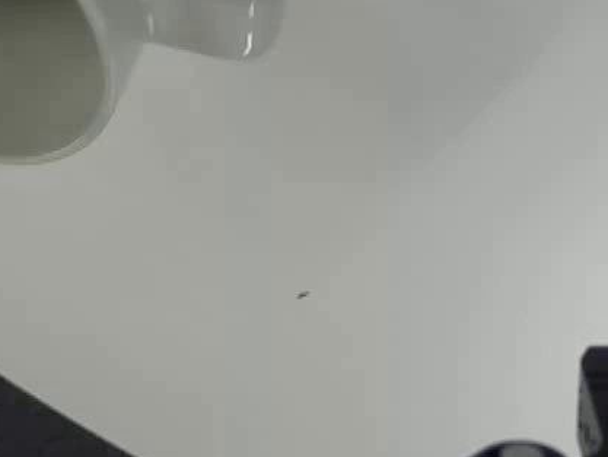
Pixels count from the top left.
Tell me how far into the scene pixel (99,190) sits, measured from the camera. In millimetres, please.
~441 mm
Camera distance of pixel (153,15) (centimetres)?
~24.1 cm
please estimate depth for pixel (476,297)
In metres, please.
~0.414 m
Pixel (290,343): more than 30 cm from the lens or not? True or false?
true
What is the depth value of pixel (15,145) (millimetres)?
~265 mm
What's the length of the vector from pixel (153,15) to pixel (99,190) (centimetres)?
~20.8 cm
